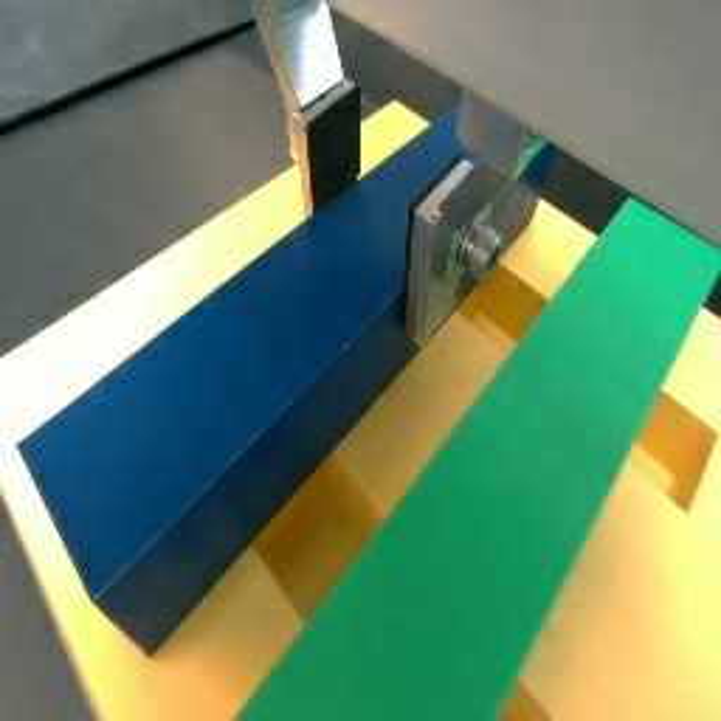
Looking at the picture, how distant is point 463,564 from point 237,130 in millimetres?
303

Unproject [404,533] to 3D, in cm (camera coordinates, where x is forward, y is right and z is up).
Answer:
(10.4, 1.2, -3.1)

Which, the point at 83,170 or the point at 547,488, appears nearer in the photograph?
the point at 547,488

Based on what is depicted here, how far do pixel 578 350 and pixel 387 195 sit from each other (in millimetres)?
70

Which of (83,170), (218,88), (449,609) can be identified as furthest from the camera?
(218,88)

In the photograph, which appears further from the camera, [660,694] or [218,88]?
[218,88]

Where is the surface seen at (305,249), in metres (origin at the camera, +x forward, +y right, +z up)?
(0.132, -0.014, 0.025)

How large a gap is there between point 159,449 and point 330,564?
75mm

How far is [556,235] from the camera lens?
0.669 ft

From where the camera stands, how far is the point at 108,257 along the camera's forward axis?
0.259 m

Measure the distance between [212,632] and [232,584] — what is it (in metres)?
0.010

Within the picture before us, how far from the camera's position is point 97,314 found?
16.7cm

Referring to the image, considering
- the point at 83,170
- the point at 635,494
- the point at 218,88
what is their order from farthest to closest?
the point at 218,88 > the point at 83,170 > the point at 635,494

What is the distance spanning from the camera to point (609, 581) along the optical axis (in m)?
0.127

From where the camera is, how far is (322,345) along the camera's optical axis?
0.377 ft

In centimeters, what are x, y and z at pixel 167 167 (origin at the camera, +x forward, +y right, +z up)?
(30.3, -12.8, 10.0)

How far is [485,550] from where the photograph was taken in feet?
0.334

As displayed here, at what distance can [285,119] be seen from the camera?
0.339 meters

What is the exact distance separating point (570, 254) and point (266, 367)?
0.500 ft

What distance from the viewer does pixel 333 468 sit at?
0.482 ft

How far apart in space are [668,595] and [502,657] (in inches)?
2.74

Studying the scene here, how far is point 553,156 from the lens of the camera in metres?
0.186

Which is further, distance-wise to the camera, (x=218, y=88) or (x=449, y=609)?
(x=218, y=88)
